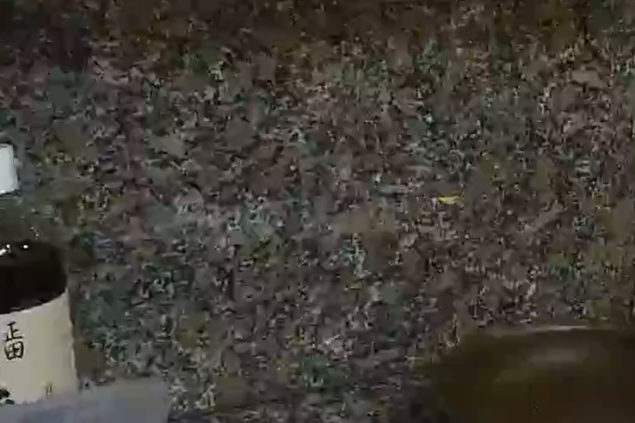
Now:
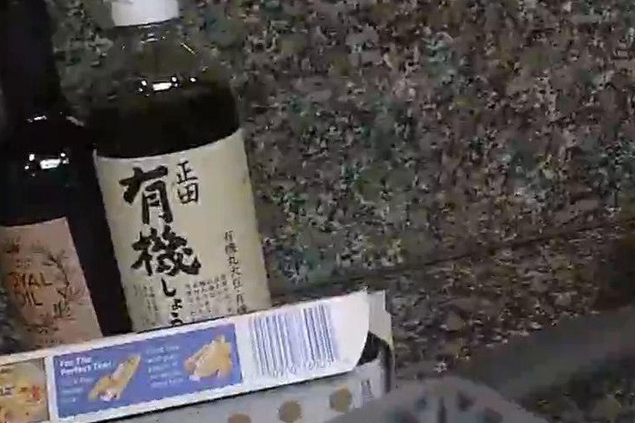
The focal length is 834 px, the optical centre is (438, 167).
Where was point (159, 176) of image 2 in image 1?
out of view
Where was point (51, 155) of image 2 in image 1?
out of view
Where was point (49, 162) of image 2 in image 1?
out of view
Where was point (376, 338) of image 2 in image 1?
out of view
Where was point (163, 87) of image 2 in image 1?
out of view
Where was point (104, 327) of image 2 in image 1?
out of view
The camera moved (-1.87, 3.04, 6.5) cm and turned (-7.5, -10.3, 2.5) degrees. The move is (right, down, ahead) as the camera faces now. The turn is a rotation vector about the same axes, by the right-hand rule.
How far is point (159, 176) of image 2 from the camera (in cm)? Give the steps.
Match in image 1: out of view, so can't triangulate
Depth ≈ 35.7 cm
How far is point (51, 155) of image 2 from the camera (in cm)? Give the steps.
Match in image 1: out of view, so can't triangulate
Depth ≈ 38.0 cm
